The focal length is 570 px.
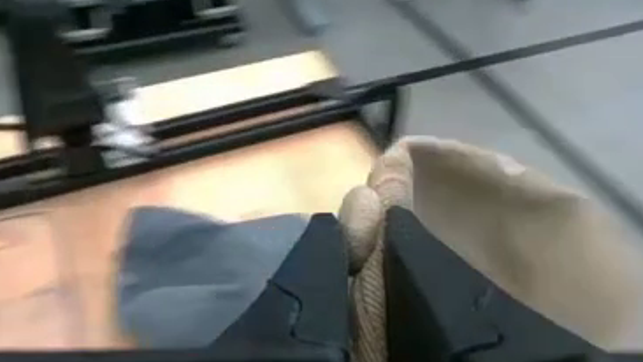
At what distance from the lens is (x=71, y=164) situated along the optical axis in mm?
691

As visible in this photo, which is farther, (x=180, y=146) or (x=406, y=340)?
(x=180, y=146)

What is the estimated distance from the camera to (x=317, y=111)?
81.8cm

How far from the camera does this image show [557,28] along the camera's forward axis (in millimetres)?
2792

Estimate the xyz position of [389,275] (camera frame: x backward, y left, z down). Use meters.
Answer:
(-0.087, -0.010, 0.014)

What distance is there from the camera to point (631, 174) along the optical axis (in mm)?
2054

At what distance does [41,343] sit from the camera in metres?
0.566

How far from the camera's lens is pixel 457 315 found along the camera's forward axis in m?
0.068

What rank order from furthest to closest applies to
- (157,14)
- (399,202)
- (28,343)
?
1. (157,14)
2. (28,343)
3. (399,202)

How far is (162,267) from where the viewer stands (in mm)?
590

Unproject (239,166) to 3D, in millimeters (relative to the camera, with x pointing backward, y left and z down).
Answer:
(-753, 109, -21)

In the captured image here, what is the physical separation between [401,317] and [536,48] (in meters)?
2.842

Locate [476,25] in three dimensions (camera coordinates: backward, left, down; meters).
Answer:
(-2.801, -0.773, -0.777)

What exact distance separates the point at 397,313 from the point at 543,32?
9.833 feet

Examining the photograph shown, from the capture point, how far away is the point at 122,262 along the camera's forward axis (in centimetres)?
60.4

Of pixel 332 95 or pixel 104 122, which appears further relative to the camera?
pixel 332 95

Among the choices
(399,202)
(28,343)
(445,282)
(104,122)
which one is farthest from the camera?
(104,122)

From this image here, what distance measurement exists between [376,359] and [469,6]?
3112 mm

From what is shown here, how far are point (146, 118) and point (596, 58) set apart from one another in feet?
7.916

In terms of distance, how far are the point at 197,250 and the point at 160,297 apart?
0.065 meters

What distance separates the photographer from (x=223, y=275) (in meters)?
0.566

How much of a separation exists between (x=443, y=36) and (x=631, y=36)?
0.929 m

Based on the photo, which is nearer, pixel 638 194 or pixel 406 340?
pixel 406 340
